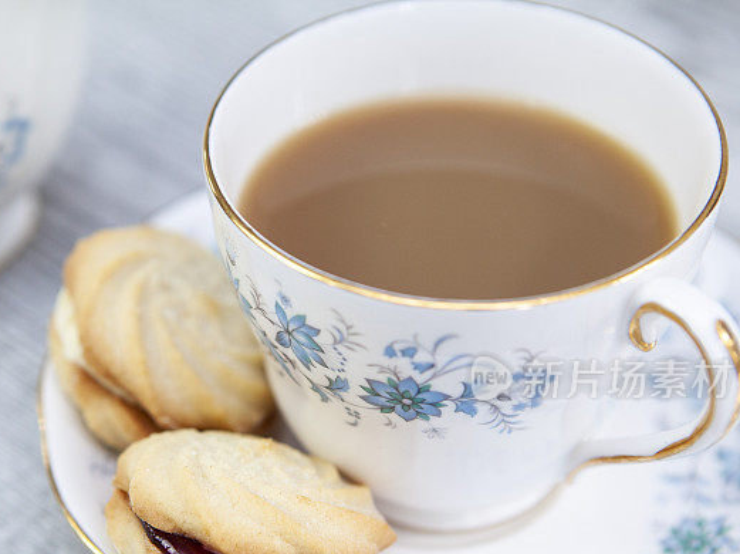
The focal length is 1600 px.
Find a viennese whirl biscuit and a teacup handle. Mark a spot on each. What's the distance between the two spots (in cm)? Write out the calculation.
Viennese whirl biscuit: at (245, 530), depth ~ 26.9 cm
Teacup handle: at (715, 364), depth ~ 26.1 cm
Gap across the image ~ 8.2 cm
Depth gap = 26.9 - 26.1 = 0.8 cm
Straight-line distance = sqrt(gap across the image**2 + depth gap**2) = sqrt(8.2**2 + 0.8**2) = 8.2 cm
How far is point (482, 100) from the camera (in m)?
0.327
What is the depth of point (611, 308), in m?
0.263
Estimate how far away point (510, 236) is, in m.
0.296
